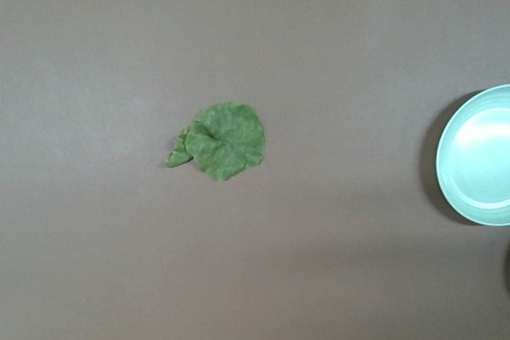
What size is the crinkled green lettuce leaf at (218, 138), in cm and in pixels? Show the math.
Physical span ≈ 11.9 cm
Edges: (183, 129), (263, 150)
Span in the image = √((263 − 183)² + (150 − 129)²) = 83 px
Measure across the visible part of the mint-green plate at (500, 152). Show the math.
Physical span ≈ 19.7 cm
Edges: (500, 86), (500, 225)
Span in the image = 225 − 86 = 139 px
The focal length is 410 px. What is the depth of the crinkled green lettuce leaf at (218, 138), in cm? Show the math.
Distance = focal length × physical span / span in the image = 410 × 11.9 / 83 = 58.8 cm
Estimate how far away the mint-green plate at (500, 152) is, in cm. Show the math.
Distance = focal length × physical span / span in the image = 410 × 19.7 / 139 = 58.1 cm
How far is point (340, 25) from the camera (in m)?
0.558
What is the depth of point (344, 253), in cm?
62.0
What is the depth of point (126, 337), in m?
0.645
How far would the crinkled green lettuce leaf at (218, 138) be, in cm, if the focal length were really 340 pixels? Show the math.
Distance = focal length × physical span / span in the image = 340 × 11.9 / 83 = 48.7 cm
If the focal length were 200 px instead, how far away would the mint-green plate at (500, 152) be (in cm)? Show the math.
Distance = focal length × physical span / span in the image = 200 × 19.7 / 139 = 28.3 cm
